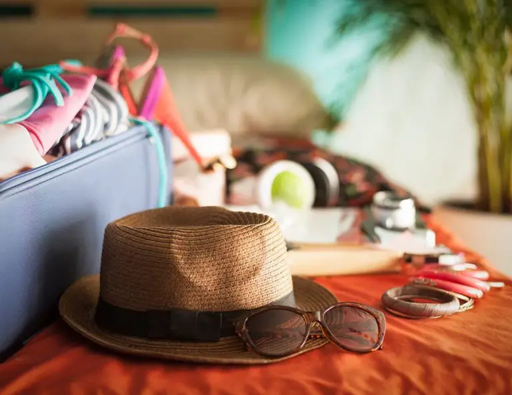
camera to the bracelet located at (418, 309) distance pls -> Roughly 0.935 meters.
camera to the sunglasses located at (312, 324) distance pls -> Roughly 0.892 meters.
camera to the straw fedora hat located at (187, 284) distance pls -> Roughly 0.868 meters.
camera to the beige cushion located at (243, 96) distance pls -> Roughly 1.968 meters.
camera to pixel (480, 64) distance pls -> Roughly 1.788 meters.
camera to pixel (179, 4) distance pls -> Roughly 2.035 meters.
